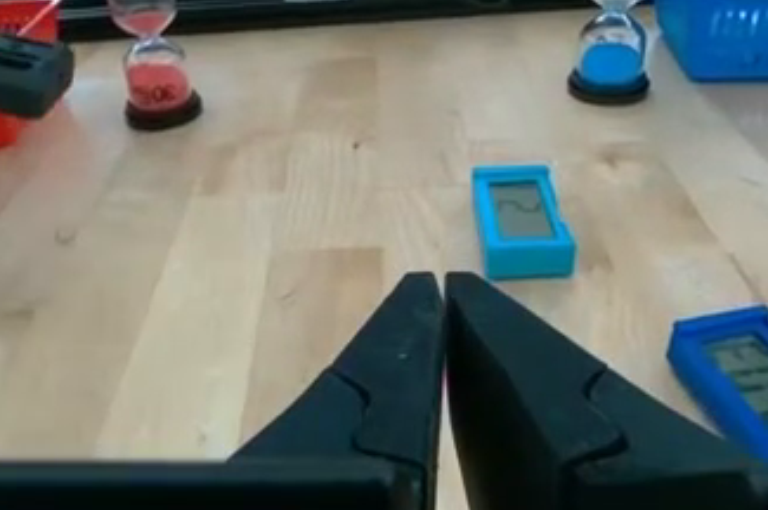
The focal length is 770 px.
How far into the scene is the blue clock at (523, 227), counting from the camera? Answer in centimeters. 31.6cm
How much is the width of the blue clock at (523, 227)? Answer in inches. 1.4in
